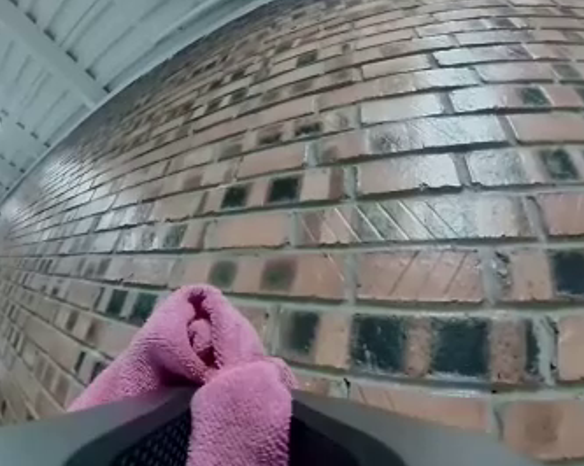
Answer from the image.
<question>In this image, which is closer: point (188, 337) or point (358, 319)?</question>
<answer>point (188, 337)</answer>
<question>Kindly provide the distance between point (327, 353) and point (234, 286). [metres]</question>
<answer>about 0.133 m</answer>
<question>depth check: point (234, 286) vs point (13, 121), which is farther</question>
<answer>point (13, 121)</answer>
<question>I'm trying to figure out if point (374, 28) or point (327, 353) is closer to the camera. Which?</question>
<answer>point (327, 353)</answer>
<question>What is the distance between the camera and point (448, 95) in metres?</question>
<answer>about 0.333 m</answer>
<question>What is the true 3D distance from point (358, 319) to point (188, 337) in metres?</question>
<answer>about 0.179 m</answer>
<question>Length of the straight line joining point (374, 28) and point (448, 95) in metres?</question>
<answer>about 0.309 m</answer>
